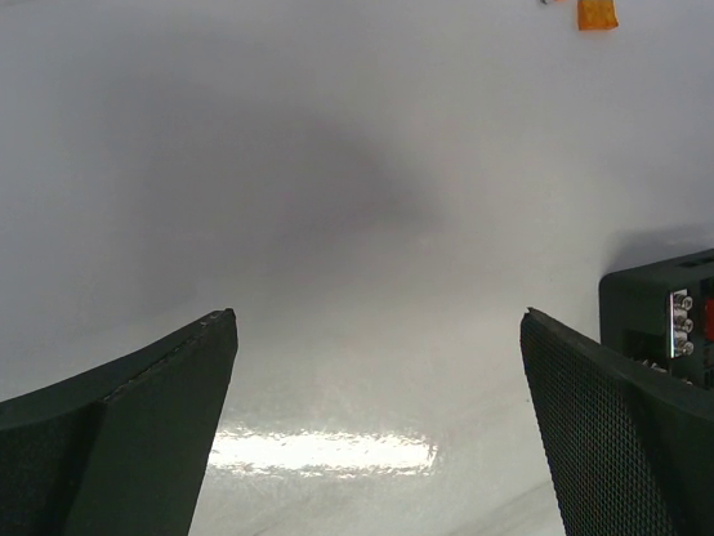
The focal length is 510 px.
[request] How far does point (196, 226) lie from the point of view of this shot?
[reply] 163mm
[request] what depth is point (221, 458) at
[reply] 175mm
[request] Point (623, 345) — depth?
[reply] 218mm
